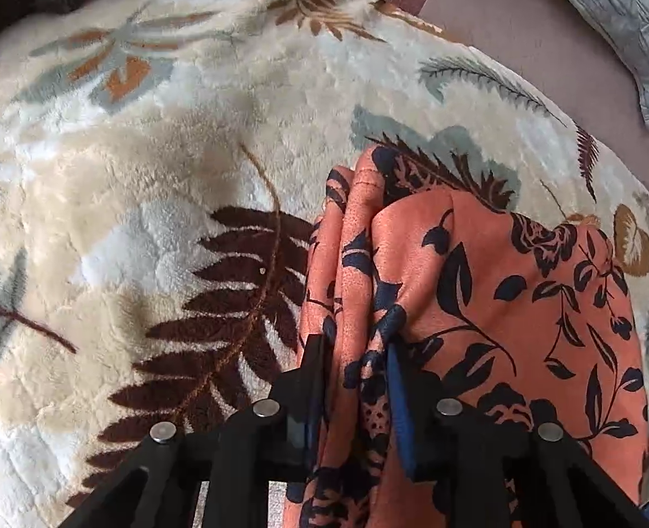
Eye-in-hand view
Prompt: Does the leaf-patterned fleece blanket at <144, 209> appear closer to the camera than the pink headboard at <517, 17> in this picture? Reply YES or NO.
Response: YES.

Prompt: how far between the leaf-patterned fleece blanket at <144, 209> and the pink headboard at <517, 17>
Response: 0.496 m.

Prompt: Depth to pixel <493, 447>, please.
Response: 0.060 m.

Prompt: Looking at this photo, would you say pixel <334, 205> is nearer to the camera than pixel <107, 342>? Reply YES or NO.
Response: NO.

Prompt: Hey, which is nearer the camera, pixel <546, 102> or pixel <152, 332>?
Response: Pixel <152, 332>.

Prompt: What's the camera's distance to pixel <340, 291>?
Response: 0.124 m.

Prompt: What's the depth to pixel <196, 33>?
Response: 0.187 m.

